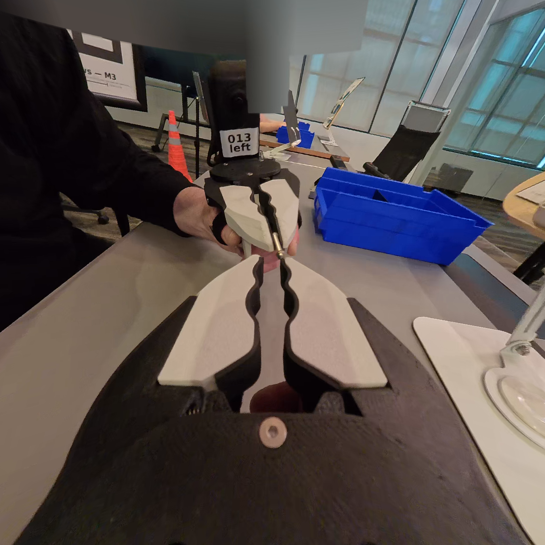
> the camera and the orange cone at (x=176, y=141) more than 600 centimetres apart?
no
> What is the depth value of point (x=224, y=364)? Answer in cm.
6.8 centimetres
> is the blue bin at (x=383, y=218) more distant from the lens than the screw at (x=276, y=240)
yes
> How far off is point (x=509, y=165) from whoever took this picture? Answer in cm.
433.8 centimetres
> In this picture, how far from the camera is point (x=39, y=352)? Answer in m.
0.197 metres
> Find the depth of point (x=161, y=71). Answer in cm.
307.7 centimetres
